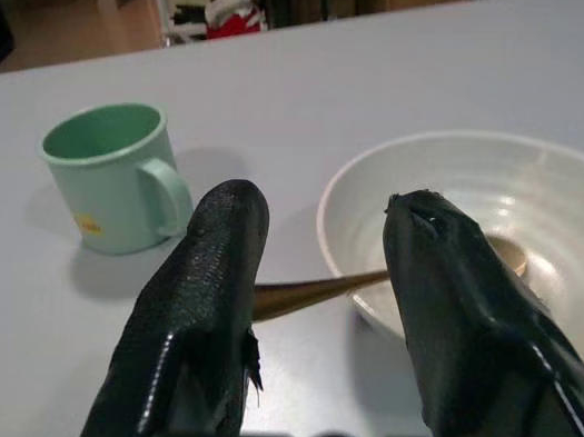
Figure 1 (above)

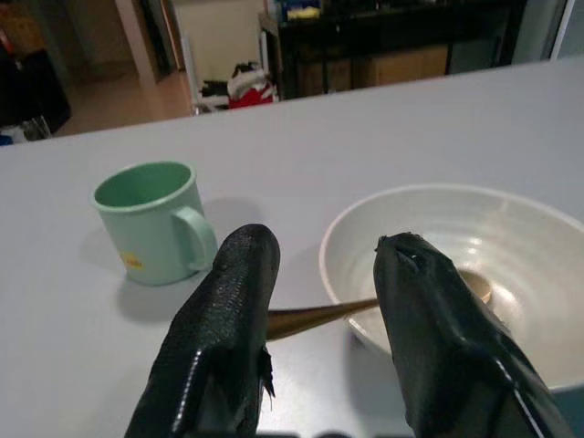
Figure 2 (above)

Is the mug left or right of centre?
left
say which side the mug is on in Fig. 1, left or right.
left
